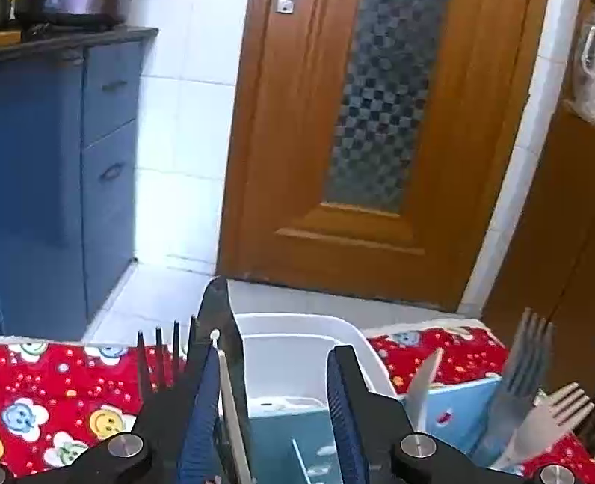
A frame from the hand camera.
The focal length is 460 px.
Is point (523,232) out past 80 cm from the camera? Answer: yes
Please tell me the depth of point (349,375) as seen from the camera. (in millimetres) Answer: 103 mm
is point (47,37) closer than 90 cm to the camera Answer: yes
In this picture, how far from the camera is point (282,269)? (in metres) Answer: 1.52 m
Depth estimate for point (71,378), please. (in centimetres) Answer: 35 cm
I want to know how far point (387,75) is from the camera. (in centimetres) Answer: 125 cm
